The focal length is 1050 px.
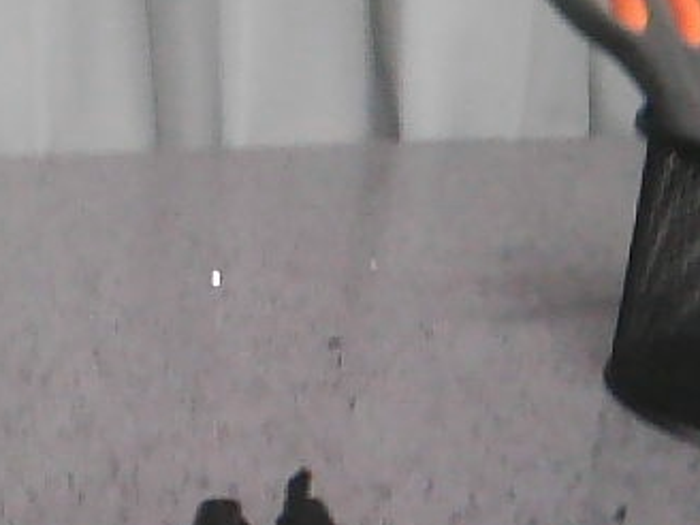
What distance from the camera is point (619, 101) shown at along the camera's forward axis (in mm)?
737

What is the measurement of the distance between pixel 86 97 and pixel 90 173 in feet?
0.170

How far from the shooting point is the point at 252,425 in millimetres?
326

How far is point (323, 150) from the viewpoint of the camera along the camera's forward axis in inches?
24.30

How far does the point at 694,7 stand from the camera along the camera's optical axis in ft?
1.136

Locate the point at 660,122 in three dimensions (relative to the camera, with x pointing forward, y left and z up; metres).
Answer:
(0.339, -0.096, 0.043)

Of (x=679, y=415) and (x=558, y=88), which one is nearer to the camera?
(x=679, y=415)

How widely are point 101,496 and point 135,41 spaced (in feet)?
1.152

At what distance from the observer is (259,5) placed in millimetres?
591

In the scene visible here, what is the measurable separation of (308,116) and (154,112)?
91 millimetres

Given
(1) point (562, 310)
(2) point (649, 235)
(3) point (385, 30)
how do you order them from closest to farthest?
1. (2) point (649, 235)
2. (1) point (562, 310)
3. (3) point (385, 30)

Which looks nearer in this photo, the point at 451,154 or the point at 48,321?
the point at 48,321

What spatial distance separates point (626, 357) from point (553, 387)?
0.025 meters

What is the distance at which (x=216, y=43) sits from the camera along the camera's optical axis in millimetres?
604

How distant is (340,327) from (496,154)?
0.265 metres

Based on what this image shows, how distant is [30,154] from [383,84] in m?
0.220

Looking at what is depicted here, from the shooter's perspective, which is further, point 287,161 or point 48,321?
point 287,161

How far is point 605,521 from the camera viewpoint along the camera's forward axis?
293 millimetres

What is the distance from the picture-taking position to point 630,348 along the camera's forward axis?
0.353 metres

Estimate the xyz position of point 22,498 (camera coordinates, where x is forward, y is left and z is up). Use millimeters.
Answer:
(282, 90, -65)

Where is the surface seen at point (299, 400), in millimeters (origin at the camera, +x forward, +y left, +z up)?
(344, 16, -45)

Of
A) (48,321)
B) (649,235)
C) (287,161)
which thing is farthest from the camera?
(287,161)

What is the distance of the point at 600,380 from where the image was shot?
370mm
